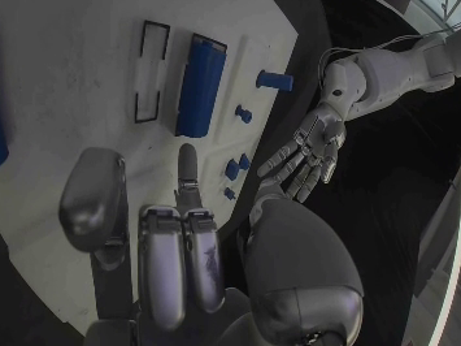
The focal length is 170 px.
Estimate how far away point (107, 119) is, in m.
0.103
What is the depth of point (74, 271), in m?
0.116
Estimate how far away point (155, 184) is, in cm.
17.4
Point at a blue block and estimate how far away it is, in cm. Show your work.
Position in the image: (199, 85)
Endpoints: (181, 83), (217, 91)
Size in the image = √((217 - 181)² + (91 - 83)²) = 37 px
Actual size ≈ 2.8 cm
Depth = focal length × actual size / size in the image = 170 × 2.8 / 37 = 12.9 cm
